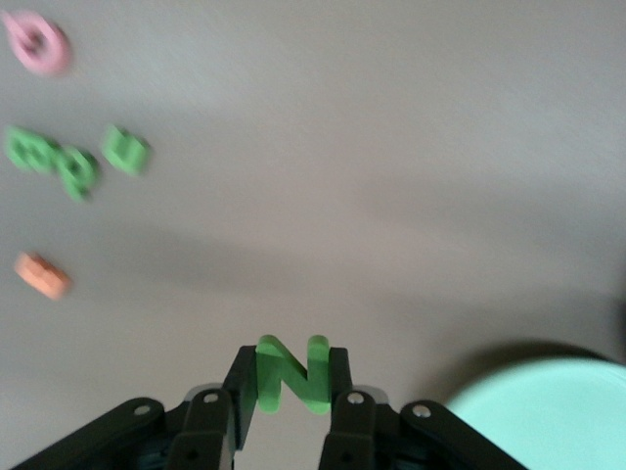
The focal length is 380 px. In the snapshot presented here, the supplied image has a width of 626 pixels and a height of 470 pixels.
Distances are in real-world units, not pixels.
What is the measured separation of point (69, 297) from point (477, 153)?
0.32m

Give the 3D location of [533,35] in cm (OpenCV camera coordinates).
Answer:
(12.8, -12.0, 22.1)

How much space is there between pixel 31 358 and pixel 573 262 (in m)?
0.43

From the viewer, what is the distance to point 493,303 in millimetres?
267

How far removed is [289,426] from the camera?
1.023ft

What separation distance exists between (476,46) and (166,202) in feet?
0.74

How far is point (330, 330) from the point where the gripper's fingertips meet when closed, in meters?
0.12

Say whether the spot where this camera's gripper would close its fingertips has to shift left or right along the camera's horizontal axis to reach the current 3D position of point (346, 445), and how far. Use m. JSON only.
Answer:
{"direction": "right", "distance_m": 0.018}

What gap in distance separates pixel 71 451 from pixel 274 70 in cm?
22.0

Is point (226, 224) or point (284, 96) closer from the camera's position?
point (284, 96)

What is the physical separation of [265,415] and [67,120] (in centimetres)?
26.8

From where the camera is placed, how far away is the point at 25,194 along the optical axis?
0.28 metres

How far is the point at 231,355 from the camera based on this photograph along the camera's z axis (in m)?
0.30

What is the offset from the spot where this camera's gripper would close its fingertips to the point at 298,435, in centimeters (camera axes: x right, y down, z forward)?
(-0.4, 10.0, 14.9)

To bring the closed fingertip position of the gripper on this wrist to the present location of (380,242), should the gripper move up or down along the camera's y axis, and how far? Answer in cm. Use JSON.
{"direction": "up", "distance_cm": 6.0}

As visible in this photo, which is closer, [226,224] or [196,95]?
[196,95]

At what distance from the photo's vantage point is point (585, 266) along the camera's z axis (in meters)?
0.25

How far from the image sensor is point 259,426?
315mm

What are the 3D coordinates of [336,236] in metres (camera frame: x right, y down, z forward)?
(0.015, -0.002, 0.265)

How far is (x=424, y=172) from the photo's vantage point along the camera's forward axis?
0.25 metres

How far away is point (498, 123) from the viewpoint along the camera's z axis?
236 mm

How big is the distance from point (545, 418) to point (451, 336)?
0.10 meters

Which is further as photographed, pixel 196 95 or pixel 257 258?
pixel 257 258

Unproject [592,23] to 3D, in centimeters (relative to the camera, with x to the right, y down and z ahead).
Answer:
(15.9, -12.4, 21.7)

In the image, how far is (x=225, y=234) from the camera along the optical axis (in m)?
0.27
